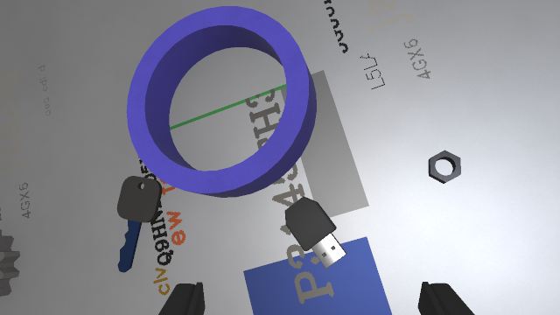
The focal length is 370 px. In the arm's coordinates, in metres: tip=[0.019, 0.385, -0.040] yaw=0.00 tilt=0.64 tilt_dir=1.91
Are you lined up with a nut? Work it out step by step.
Nut: at (451, 159)
Where the gripper would land, going straight down: (331, 274)
Error right in the image ~ 0.057 m
Error up in the image ~ 0.053 m
Image right, in the arm's axes = (cos(yaw), sin(yaw)) = (cos(0.00), sin(0.00)) = (1.000, 0.000)
Image up, in the arm's axes = (-sin(yaw), cos(yaw)) = (0.000, 1.000)
Move = error right * image right + error up * image up = 0.057 * (1.000, 0.000) + 0.053 * (0.000, 1.000) = (0.057, 0.053) m
Target = tip + move = (0.019, 0.385) + (0.057, 0.053) = (0.076, 0.438) m
Distance to move = sqrt(0.057**2 + 0.053**2) = 0.078 m
Lined up (within 0.02 m)? 0.078 >= 0.02, so no
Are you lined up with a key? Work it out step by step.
Key: at (136, 213)
Where the gripper would land, going straight down: (331, 274)
Error right in the image ~ -0.106 m
Error up in the image ~ 0.031 m
Image right, in the arm's axes = (cos(yaw), sin(yaw)) = (cos(0.00), sin(0.00)) = (1.000, 0.000)
Image up, in the arm's axes = (-sin(yaw), cos(yaw)) = (0.000, 1.000)
Move = error right * image right + error up * image up = -0.106 * (1.000, 0.000) + 0.031 * (0.000, 1.000) = (-0.106, 0.031) m
Target = tip + move = (0.019, 0.385) + (-0.106, 0.031) = (-0.087, 0.416) m
Distance to move = sqrt((-0.106)**2 + 0.031**2) = 0.110 m
Lined up (within 0.02 m)? 0.110 >= 0.02, so no
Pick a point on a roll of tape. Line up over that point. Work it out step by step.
Roll of tape: at (175, 65)
Where the gripper would land, going straight down: (331, 274)
Error right in the image ~ -0.082 m
Error up in the image ~ 0.112 m
Image right, in the arm's axes = (cos(yaw), sin(yaw)) = (cos(0.00), sin(0.00)) = (1.000, 0.000)
Image up, in the arm's axes = (-sin(yaw), cos(yaw)) = (0.000, 1.000)
Move = error right * image right + error up * image up = -0.082 * (1.000, 0.000) + 0.112 * (0.000, 1.000) = (-0.082, 0.112) m
Target = tip + move = (0.019, 0.385) + (-0.082, 0.112) = (-0.063, 0.497) m
Distance to move = sqrt((-0.082)**2 + 0.112**2) = 0.139 m
Lined up to begin with (within 0.02 m)? 0.139 >= 0.02, so no
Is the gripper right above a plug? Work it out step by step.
Plug: at (314, 230)
Where the gripper would land, going straight down: (331, 274)
Error right in the image ~ -0.006 m
Error up in the image ~ 0.021 m
Image right, in the arm's axes = (cos(yaw), sin(yaw)) = (cos(0.00), sin(0.00)) = (1.000, 0.000)
Image up, in the arm's axes = (-sin(yaw), cos(yaw)) = (0.000, 1.000)
Move = error right * image right + error up * image up = -0.006 * (1.000, 0.000) + 0.021 * (0.000, 1.000) = (-0.006, 0.021) m
Target = tip + move = (0.019, 0.385) + (-0.006, 0.021) = (0.013, 0.406) m
Distance to move = sqrt((-0.006)**2 + 0.021**2) = 0.022 m
Lined up (within 0.02 m)? 0.022 >= 0.02, so no
